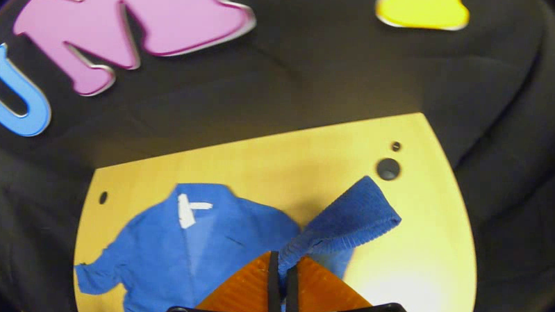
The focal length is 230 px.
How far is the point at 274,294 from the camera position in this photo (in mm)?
83

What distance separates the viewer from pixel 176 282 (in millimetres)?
354

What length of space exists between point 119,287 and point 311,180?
1.925ft

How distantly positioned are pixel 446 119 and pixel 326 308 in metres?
0.590

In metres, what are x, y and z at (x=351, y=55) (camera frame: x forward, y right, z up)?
(0.279, 0.107, 0.164)

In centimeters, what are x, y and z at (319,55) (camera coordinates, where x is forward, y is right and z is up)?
(28.0, 6.1, 16.1)

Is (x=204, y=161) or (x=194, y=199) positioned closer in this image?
(x=194, y=199)

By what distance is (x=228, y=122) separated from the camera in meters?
0.447

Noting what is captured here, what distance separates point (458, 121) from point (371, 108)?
0.963 feet

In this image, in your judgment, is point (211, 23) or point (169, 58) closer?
point (211, 23)

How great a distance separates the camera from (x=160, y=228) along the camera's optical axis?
43.8 cm

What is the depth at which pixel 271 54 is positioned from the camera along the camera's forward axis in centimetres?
27.5

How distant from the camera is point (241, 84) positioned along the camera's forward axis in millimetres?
333

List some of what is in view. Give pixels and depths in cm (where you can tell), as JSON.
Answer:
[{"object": "blue long-sleeved garment", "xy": [185, 251], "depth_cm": 39.2}, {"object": "ribbed cuff", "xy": [349, 220]}, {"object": "yellow table", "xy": [255, 168], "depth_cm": 48.6}]

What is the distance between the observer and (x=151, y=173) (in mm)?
566

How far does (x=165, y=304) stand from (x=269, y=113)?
50.9cm

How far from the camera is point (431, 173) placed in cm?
36.7

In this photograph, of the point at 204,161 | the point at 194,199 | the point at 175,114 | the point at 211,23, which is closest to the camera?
the point at 211,23
